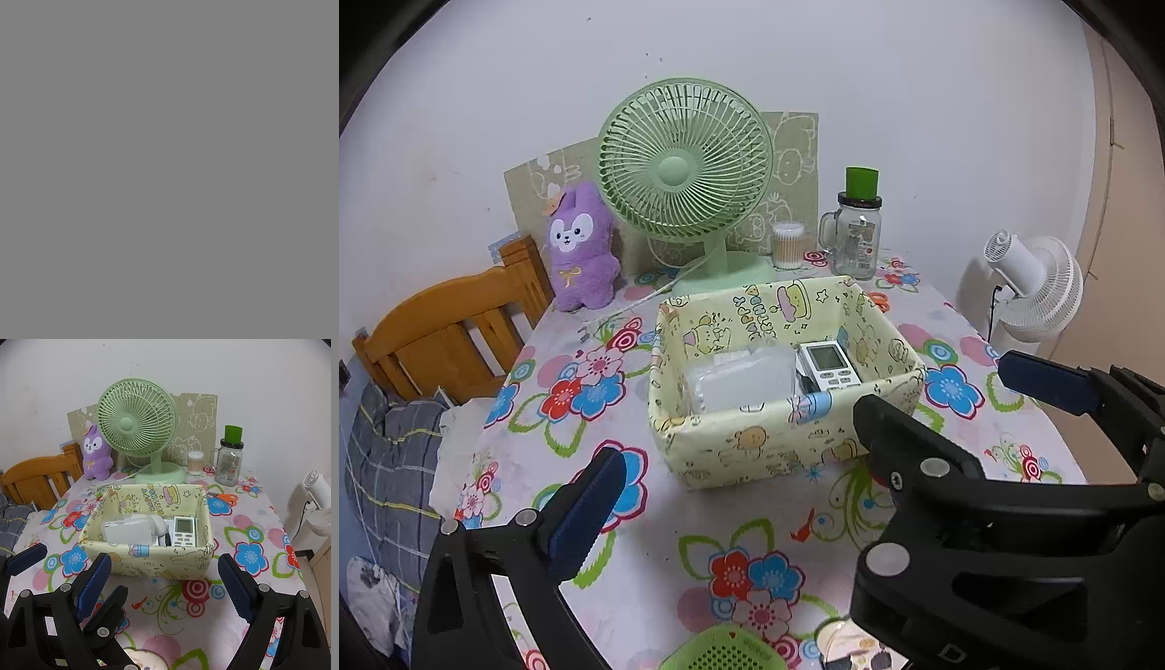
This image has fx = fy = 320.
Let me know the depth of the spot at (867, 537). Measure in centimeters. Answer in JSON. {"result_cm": 20.9}
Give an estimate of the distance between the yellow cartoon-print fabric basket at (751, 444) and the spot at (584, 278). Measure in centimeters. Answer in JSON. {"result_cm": 42.2}
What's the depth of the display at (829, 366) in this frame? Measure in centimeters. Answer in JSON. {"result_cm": 31.6}
